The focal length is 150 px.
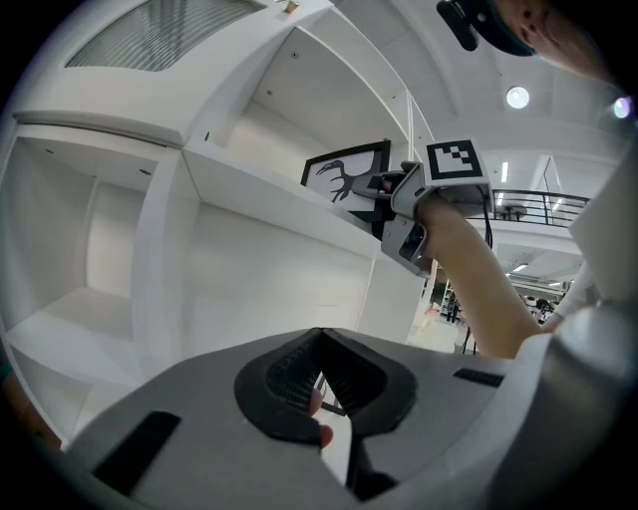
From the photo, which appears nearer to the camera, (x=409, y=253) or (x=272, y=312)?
(x=409, y=253)

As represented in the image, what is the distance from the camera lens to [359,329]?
2.176ft

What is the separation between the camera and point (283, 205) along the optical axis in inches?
8.26

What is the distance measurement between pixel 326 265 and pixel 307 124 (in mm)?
458

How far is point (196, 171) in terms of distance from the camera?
13.2 cm

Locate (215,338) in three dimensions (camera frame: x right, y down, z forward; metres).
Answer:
(-0.270, 0.220, 0.316)

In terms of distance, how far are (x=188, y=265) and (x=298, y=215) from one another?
0.274m

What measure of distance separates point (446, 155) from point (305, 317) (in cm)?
51.8

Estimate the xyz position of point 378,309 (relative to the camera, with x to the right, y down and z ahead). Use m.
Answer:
(0.260, 0.247, 0.622)

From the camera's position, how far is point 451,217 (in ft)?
0.427

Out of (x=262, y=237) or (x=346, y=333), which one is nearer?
(x=346, y=333)

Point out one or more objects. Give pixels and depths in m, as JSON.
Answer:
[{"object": "shelf board", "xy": [268, 193], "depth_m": 0.171}]

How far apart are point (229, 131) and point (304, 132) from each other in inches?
9.38

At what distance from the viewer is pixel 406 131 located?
0.341 meters

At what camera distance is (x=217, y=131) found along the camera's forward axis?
168 millimetres

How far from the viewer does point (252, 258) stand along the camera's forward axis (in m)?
0.365

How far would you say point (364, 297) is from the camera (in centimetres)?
67.5
